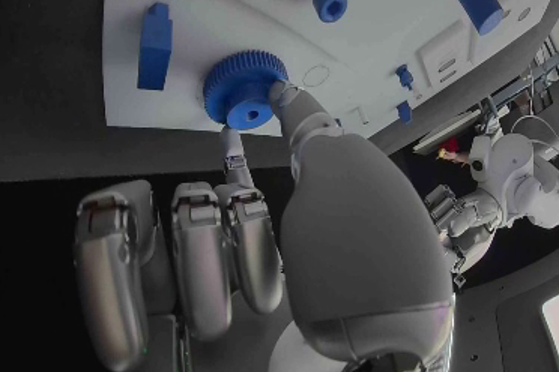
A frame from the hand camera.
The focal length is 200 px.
[request] If the arm is centered on the flat blue block at <155, 45> and needs to be centered on the blue gear, does it move left or right in the camera view?
[reply] Right.
[request] Would the left arm have the shorter reach to the flat blue block at <155, 45>, if arms stood at the photo's left and right edges?
[reply] Yes.
